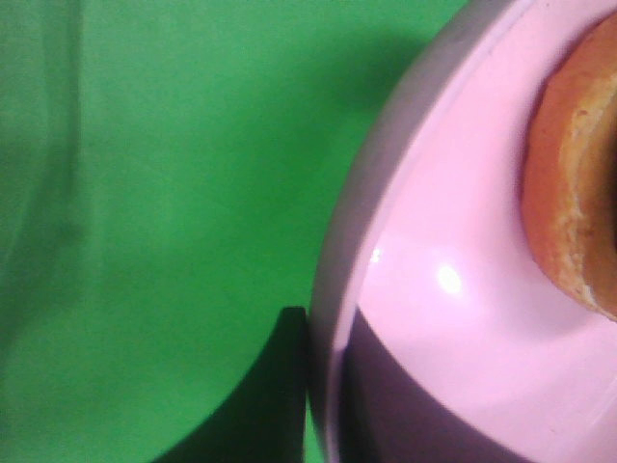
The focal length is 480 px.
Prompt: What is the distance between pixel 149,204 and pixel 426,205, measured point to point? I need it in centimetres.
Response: 11.8 centimetres

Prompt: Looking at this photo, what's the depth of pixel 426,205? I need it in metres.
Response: 0.123 metres

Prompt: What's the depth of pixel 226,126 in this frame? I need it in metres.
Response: 0.200 metres

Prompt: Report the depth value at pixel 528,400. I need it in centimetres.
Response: 16.1 centimetres

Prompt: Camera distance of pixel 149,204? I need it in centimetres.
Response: 19.5 centimetres

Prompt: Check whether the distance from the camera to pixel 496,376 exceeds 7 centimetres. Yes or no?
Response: Yes

